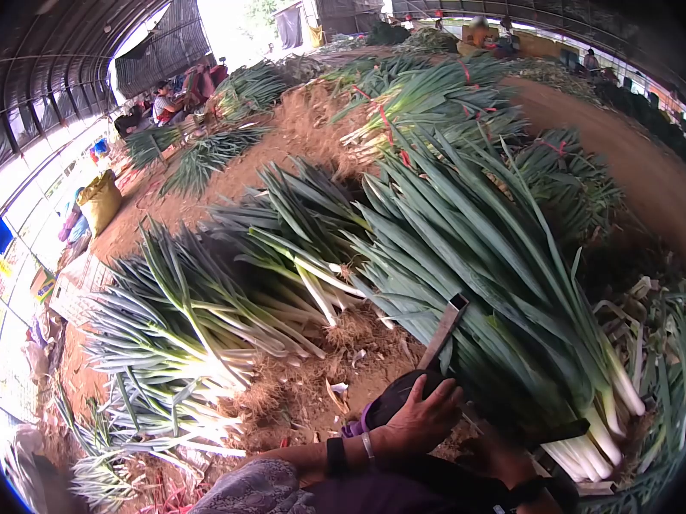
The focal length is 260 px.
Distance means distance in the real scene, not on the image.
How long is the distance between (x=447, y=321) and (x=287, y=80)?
405.3cm

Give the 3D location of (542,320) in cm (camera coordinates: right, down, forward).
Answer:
(28.1, 9.2, 28.5)

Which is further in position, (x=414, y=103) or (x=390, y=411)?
(x=414, y=103)

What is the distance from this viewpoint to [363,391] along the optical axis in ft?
2.52

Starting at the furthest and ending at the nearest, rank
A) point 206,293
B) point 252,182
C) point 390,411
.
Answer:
point 252,182, point 206,293, point 390,411

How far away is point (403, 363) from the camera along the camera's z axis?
0.80m

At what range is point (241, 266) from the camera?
3.097ft

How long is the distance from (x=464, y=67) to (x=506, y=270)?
1229 millimetres

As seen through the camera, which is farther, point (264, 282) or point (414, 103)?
point (414, 103)

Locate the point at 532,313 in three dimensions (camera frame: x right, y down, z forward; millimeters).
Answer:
(261, 79, 290)

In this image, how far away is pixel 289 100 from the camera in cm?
215.0

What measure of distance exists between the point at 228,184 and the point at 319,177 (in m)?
0.88

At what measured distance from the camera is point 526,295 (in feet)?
1.13

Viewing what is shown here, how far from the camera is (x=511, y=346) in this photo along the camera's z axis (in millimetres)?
329

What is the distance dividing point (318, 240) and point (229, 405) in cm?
66.4

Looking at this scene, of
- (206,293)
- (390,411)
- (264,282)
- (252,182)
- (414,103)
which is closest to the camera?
(390,411)

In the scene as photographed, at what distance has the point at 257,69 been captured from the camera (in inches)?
107.25

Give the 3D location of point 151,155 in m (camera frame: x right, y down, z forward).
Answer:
(-2.421, -1.269, 2.492)

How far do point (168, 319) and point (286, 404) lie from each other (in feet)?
1.64

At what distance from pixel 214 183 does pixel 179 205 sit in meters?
0.34

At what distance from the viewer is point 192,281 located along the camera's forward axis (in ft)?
2.63

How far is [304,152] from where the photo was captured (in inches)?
71.87
